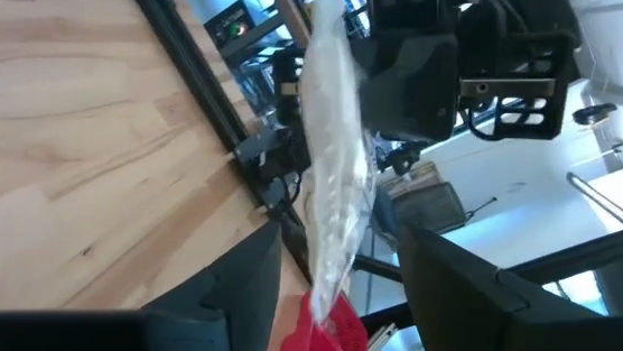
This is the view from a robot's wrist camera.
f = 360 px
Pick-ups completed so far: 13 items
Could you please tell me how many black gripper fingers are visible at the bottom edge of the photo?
There are two black gripper fingers at the bottom edge.
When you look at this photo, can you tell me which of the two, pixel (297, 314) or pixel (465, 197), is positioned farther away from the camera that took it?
Pixel (465, 197) sits farther back.
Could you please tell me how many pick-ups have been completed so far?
So far, 13 items have been picked up.
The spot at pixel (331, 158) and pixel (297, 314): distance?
Straight line: 52.2 centimetres.
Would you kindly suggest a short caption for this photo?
Robot wrist view over a wooden tabletop
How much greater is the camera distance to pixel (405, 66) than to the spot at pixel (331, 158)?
Approximately 6.3 centimetres.
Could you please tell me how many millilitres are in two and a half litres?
There are 2,500 millilitres in two and a half litres.
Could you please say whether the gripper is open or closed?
The gripper is open, with a clear gap between its sides.
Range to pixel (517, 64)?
Close to 20.5 centimetres.
